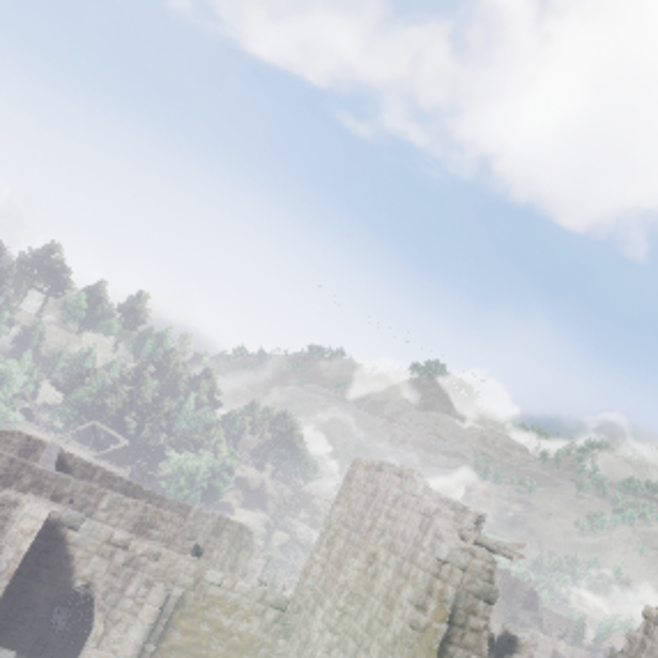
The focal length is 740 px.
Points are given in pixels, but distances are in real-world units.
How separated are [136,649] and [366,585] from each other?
8.72 metres

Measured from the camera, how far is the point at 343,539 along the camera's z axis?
89.7 ft

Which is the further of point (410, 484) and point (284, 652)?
point (284, 652)

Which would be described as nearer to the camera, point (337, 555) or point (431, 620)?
point (431, 620)

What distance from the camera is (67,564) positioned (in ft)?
86.8

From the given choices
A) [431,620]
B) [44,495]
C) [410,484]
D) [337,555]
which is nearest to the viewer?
[431,620]

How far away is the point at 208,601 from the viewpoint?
89.4 feet

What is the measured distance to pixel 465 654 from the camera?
18990mm

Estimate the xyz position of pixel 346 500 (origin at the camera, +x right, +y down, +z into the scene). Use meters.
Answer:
(0.85, 6.90, 28.55)

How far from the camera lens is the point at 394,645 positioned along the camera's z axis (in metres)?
19.2

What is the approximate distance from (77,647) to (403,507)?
1521 cm

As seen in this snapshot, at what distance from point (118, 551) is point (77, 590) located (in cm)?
176

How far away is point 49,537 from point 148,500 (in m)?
14.4

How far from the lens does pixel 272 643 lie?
1086 inches

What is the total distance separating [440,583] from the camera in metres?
18.8

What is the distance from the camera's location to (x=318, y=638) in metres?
23.6

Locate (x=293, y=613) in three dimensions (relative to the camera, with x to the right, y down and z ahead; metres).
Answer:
(-1.18, 10.95, 27.66)

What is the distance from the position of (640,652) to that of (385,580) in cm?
950

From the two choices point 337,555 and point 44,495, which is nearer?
point 337,555

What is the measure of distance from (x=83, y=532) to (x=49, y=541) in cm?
104

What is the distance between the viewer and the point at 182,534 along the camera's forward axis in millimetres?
31121

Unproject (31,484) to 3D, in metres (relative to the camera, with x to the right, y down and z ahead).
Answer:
(-10.67, 6.15, 29.93)

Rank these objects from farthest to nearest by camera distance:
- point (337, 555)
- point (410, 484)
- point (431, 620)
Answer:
point (337, 555) → point (410, 484) → point (431, 620)
